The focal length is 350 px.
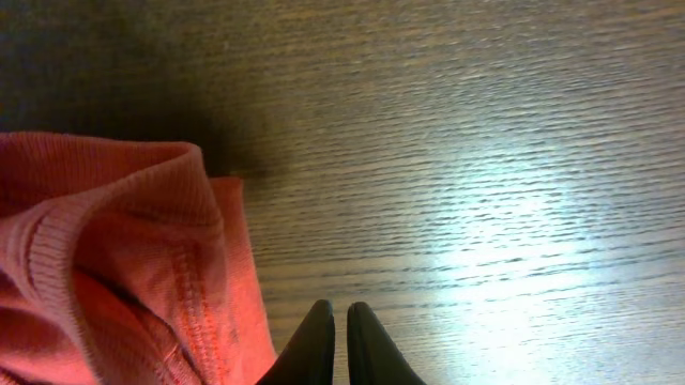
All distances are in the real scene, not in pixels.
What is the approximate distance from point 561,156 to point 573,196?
18mm

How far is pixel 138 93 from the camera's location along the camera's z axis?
0.344 feet

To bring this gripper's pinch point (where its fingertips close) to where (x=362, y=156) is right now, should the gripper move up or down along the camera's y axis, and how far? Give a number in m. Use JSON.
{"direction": "up", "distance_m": 0.046}

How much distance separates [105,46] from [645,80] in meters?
0.163

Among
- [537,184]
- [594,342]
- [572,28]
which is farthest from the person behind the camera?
[594,342]

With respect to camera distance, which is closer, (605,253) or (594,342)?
(605,253)

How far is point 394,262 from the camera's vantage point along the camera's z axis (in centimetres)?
13.7

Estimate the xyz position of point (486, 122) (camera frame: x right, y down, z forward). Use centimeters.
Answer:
(4.8, -2.2, 11.2)

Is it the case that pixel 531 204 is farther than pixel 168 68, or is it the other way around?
pixel 531 204

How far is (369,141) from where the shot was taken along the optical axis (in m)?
0.114

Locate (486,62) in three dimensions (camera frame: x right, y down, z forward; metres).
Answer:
(0.044, -0.039, 0.104)

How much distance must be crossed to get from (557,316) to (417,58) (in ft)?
0.428

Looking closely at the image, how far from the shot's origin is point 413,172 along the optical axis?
0.391 ft

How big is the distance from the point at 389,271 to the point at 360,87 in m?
0.073

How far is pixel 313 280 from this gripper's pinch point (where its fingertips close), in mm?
46

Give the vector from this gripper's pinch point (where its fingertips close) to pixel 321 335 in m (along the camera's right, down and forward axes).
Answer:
(-0.003, -0.005, -0.023)

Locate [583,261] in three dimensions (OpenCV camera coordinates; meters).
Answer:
(0.099, 0.029, 0.140)

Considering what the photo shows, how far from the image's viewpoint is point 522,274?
14.2cm

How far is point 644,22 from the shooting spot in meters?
0.100

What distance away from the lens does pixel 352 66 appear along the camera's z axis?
0.103m

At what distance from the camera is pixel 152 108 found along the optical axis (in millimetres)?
107

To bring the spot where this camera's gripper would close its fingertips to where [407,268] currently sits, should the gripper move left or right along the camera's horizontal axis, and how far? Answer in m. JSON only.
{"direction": "right", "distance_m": 0.027}

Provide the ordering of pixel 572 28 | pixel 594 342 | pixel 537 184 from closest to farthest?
pixel 572 28, pixel 537 184, pixel 594 342

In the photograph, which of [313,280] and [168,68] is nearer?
[168,68]

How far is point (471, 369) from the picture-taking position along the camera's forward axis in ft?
0.552

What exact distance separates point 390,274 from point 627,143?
0.095 m

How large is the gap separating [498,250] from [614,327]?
7.9 centimetres
